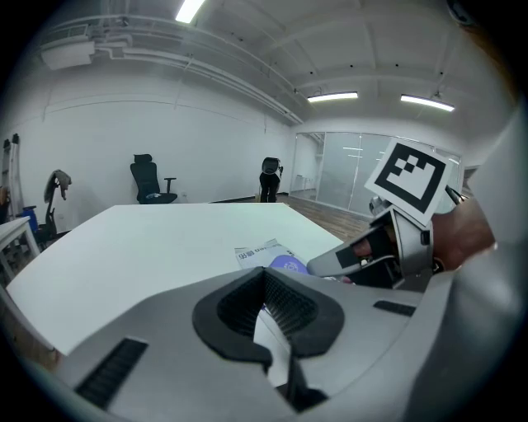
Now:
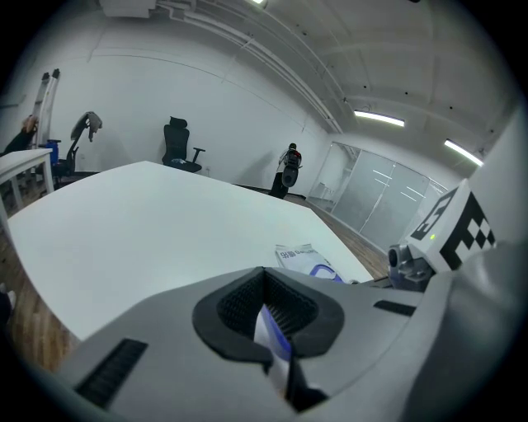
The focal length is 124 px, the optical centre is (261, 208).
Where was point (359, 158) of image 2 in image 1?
[326, 141]
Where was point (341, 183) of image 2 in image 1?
[317, 169]
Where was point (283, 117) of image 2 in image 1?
[242, 124]
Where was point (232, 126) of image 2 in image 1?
[196, 147]
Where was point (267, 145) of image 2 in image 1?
[235, 155]
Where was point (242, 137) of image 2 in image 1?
[209, 154]
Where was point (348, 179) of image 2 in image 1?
[322, 163]
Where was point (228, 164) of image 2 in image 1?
[203, 184]
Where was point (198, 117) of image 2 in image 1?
[161, 148]
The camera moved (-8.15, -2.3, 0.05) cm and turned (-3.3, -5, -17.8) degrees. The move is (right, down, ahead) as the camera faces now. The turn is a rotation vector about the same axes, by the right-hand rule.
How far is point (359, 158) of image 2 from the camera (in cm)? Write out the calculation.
In image 1: (326, 141)
Lens distortion: too large to triangulate
Depth by eye ~ 308.8 cm
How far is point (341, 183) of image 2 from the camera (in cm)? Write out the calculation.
In image 1: (317, 169)
Lens distortion: too large to triangulate
Depth by eye ~ 357.1 cm
